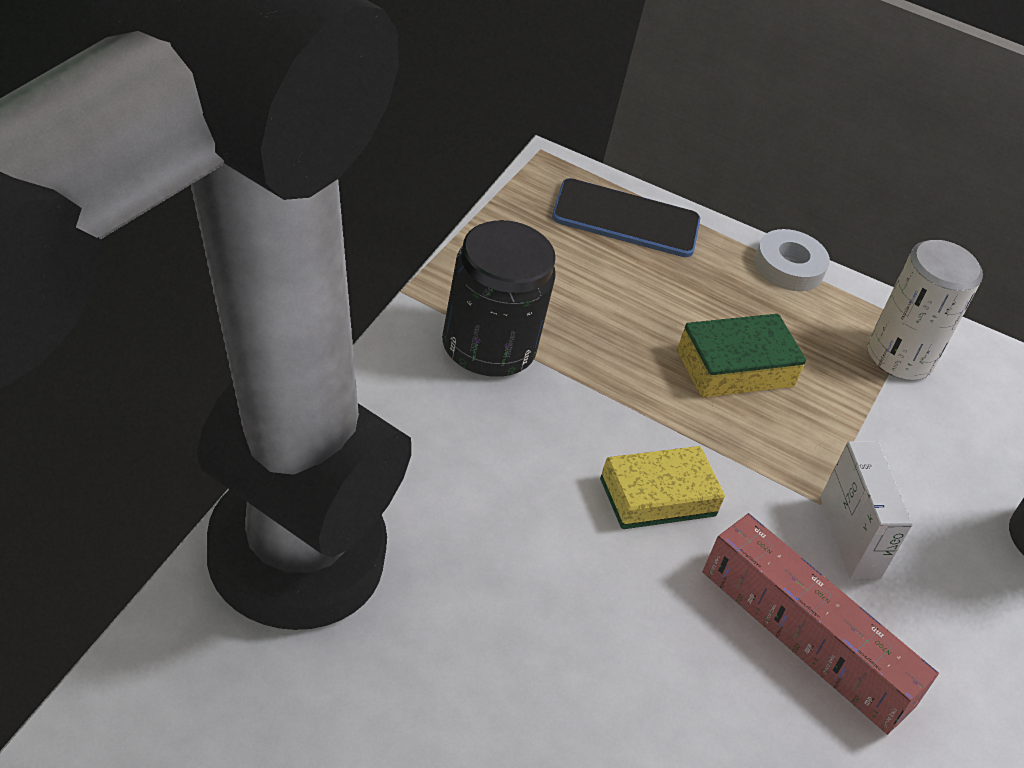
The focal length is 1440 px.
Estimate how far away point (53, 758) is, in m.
0.945
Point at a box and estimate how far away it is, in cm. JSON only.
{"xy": [865, 510], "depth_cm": 113.5}
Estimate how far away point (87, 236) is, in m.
0.663
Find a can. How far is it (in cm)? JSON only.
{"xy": [924, 309], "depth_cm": 127.7}
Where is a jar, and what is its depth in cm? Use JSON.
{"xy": [499, 298], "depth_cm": 118.2}
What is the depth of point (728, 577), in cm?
112.0
